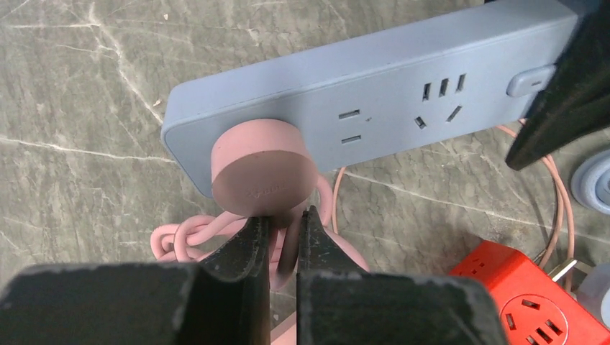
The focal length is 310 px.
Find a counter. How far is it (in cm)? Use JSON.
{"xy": [86, 86], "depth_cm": 28.5}
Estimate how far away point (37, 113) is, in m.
0.29
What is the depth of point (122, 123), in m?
0.28
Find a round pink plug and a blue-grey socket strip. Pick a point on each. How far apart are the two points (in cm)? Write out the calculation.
Round pink plug: pixel (262, 169), depth: about 9.7 cm
Blue-grey socket strip: pixel (403, 79), depth: about 10.2 cm
Offset across the image: about 5.4 cm
Depth offset = 10.2 - 9.7 = 0.5 cm
Distance = sqrt(offset across the image^2 + depth offset^2) = sqrt(5.4^2 + 0.5^2) = 5.4 cm
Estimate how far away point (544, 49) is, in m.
0.10
